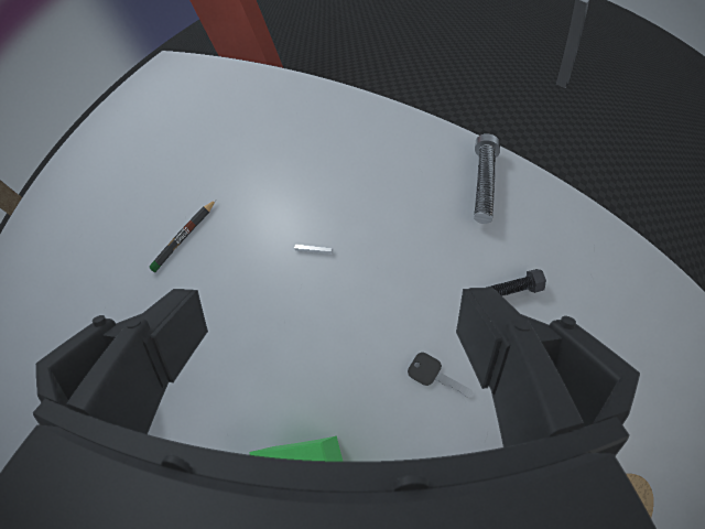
proximity winner the pencil @ (181,236) vs the key @ (433,374):
The key
distance between the key @ (433,374) and the spot at (386,260):
9.5 centimetres
the spot at (181,150) distance to camera:
37.7 centimetres
more distant of the spot at (653,441) / the spot at (304,47):
The spot at (304,47)
lens-to-bolt @ (522,284) distance:
20.5 centimetres
closest between the spot at (386,260) and the spot at (38,291):
The spot at (386,260)
camera-to-spot at (499,238) distance:
23.6 centimetres
